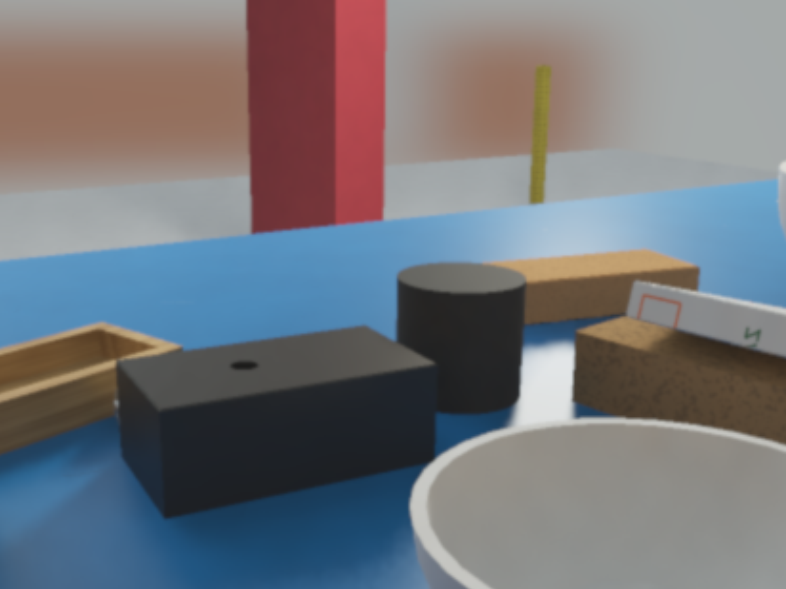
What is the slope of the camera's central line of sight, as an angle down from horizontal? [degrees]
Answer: 15
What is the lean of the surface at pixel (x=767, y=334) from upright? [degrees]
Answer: 15
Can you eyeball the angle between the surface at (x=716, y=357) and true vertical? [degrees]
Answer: 90
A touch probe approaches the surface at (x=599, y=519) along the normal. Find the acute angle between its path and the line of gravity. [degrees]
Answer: 49
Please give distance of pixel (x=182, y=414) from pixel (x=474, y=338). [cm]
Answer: 10.7
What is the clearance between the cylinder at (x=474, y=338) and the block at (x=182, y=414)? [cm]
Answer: 1.6
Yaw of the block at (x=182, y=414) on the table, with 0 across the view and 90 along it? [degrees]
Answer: 29
